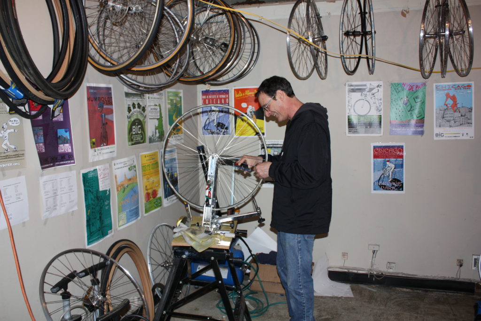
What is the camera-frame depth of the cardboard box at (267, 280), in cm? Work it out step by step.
Opposite edges: (250, 287), (283, 287)
Physical size parallel to the image plane ~ 28.4 cm
Size in the image = 283 - 250 = 33 px
Focal length ~ 330 px
Distance from the camera = focal length * physical size / size in the image = 330 * 28.4 / 33 = 284.0 cm
